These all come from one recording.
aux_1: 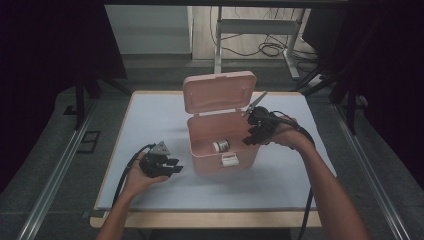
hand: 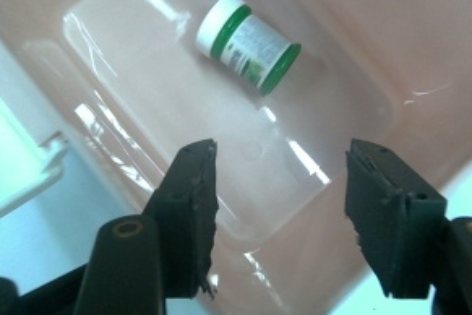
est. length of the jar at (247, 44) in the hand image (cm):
5.9
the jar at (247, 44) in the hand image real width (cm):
3.4
